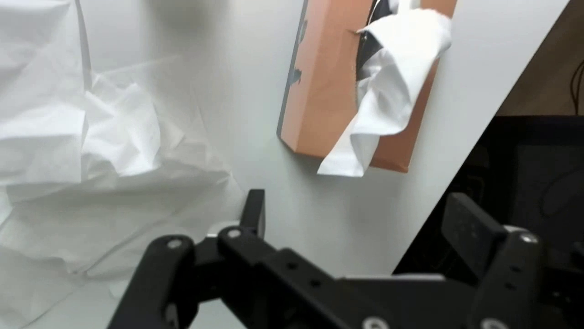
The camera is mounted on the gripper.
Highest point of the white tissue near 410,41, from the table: 0.252 meters
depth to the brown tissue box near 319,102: 0.295 meters
